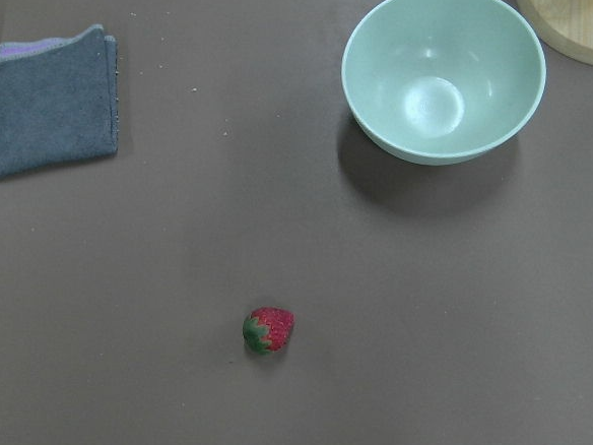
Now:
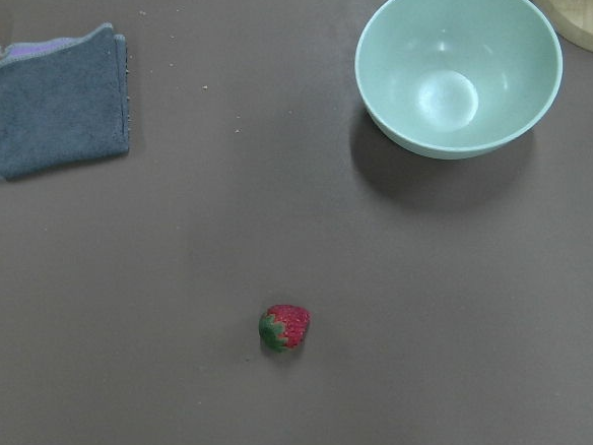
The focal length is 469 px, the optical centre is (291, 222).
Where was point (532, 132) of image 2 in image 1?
[516, 139]
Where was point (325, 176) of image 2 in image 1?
[312, 179]
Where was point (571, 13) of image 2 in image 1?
[556, 22]
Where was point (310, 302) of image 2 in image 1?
[294, 305]
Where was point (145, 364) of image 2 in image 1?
[130, 365]
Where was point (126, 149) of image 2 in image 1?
[114, 151]
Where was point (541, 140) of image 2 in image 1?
[525, 147]
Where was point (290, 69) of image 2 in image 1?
[279, 73]
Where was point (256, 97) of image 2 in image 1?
[245, 100]
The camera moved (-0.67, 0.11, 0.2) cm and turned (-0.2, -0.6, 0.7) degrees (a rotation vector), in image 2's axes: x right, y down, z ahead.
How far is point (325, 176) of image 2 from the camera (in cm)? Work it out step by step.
In image 1: (312, 179)
Lens distortion: small
Corrected for the turn = (312, 179) rotated by (0.2, 0.6, -0.7) degrees = (316, 177)
Shift in x = 316 - 325 = -9 px, too small to triangulate
Depth by eye ≈ 36.6 cm
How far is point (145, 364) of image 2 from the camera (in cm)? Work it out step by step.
In image 1: (130, 365)
Lens distortion: small
Corrected for the turn = (130, 365) rotated by (0.2, 0.6, -0.7) degrees = (137, 365)
Shift in x = 137 - 145 = -8 px, too small to triangulate
Depth by eye ≈ 34.6 cm
